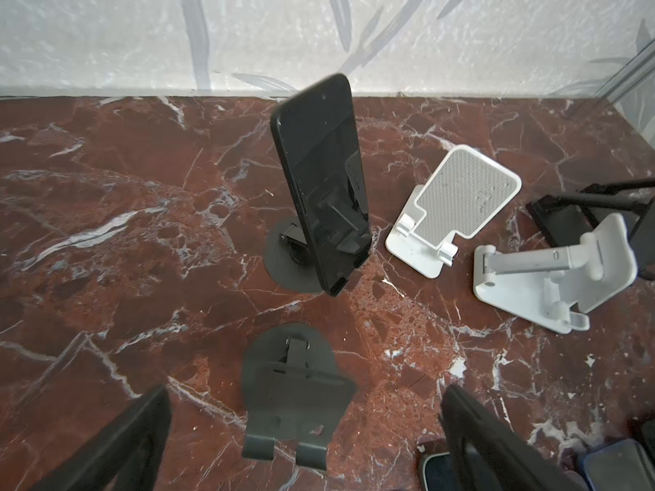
Query: Estimate the distance from the camera to pixel column 469, row 358. Answer in metres.
Result: 0.283 m
Query: Estimate the distance from the camera to pixel column 142, row 228. Answer in metres.
Result: 0.259 m
Query: Estimate the distance from the camera to pixel column 452, row 293. Answer in metres.
Result: 0.311 m
Query: Estimate the distance from the camera to pixel column 245, row 54. Answer in metres.
Result: 0.367 m
Query: Estimate the distance from the camera to pixel column 577, row 454. Answer in metres.
Result: 0.267 m
Query: Estimate the distance from the camera to pixel column 472, row 69. Answer in metres.
Result: 0.498 m
Query: How far into the scene is pixel column 427, row 48, counting from the camera? Answer in metres.
Result: 0.440 m
